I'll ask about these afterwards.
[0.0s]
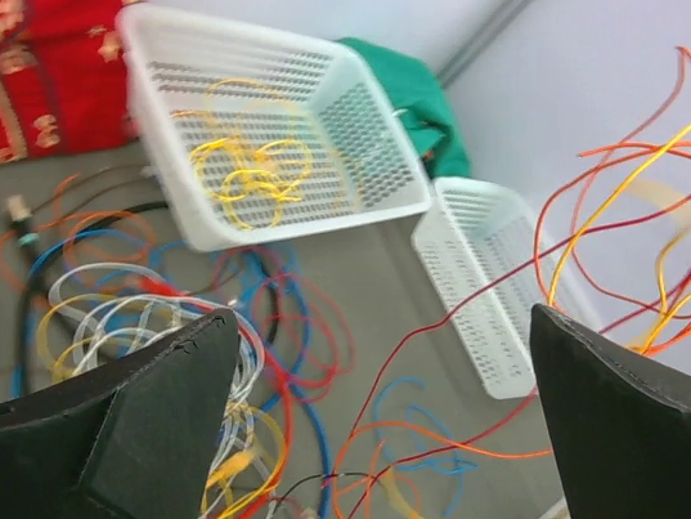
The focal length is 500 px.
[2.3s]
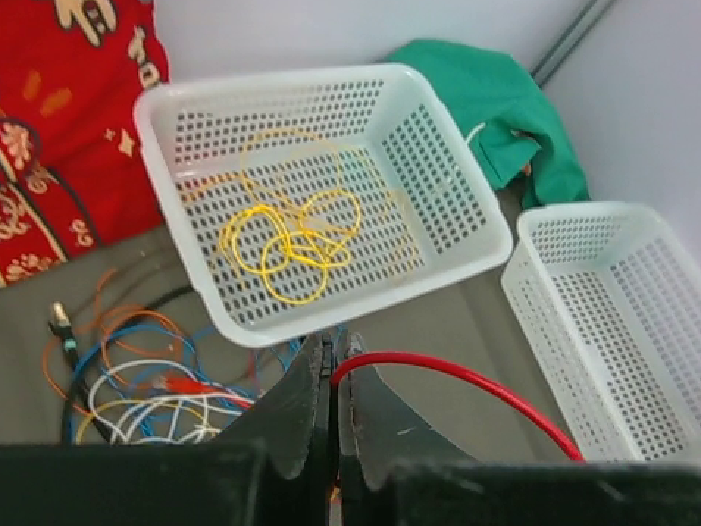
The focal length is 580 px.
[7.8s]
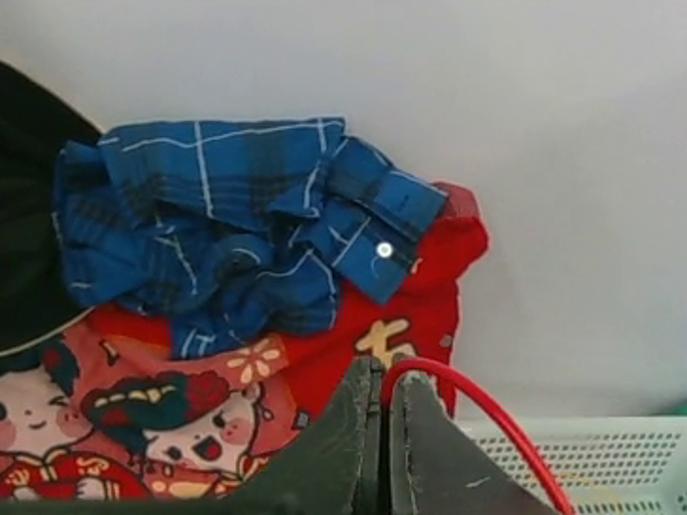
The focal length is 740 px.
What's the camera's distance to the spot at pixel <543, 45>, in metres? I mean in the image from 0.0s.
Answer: 0.835 meters
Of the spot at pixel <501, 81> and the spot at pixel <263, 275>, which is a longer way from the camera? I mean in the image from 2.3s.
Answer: The spot at pixel <501, 81>
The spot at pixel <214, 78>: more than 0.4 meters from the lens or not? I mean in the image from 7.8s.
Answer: Yep
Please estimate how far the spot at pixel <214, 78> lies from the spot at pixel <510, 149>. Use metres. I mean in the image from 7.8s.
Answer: 0.275 meters
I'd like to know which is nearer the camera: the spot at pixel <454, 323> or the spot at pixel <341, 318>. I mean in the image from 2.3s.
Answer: The spot at pixel <341, 318>
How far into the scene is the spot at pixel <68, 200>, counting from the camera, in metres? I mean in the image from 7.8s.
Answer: 0.637 meters
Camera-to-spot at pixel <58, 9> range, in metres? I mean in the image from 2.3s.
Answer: 0.432 meters
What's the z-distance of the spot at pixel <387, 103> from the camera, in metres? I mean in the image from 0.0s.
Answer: 0.704 meters
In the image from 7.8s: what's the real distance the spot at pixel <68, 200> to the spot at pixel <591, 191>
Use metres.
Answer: 0.477 meters
